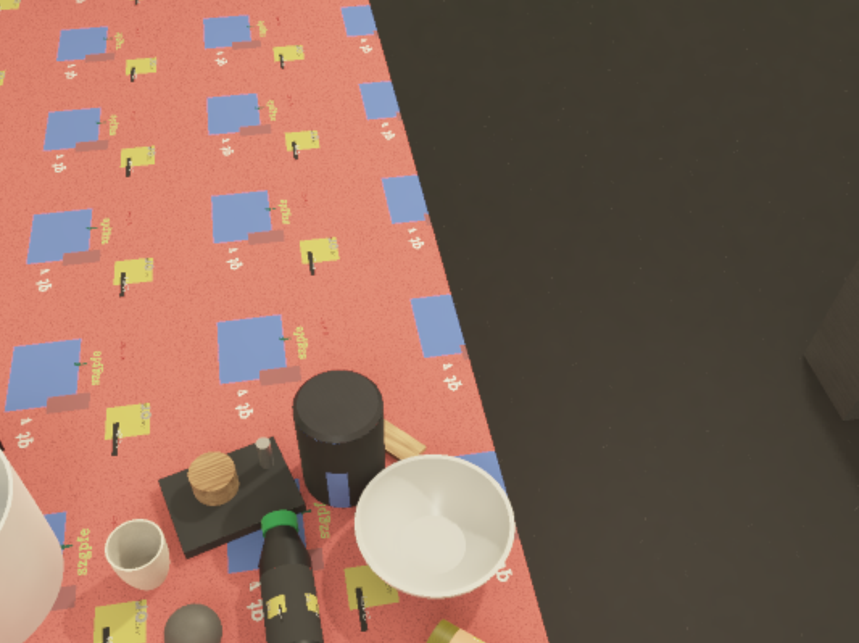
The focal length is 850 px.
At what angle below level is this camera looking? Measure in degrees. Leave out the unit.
48
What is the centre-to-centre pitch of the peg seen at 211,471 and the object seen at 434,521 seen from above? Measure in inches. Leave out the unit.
7.8
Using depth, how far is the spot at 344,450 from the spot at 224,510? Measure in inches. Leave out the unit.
5.3
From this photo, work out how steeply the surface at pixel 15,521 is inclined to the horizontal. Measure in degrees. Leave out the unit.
89
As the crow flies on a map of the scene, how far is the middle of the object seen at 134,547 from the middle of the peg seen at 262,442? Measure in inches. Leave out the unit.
5.3
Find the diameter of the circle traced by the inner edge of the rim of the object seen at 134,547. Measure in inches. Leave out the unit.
1.7
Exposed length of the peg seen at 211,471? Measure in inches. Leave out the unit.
1.0
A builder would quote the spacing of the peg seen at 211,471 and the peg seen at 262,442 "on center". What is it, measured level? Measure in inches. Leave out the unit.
1.9
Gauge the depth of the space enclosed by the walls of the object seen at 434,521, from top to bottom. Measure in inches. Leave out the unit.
1.6
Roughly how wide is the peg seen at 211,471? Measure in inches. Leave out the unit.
1.6
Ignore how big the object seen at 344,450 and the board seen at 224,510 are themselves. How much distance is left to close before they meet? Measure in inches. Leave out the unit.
0.3
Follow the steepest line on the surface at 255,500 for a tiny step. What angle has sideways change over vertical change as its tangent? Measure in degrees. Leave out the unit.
90
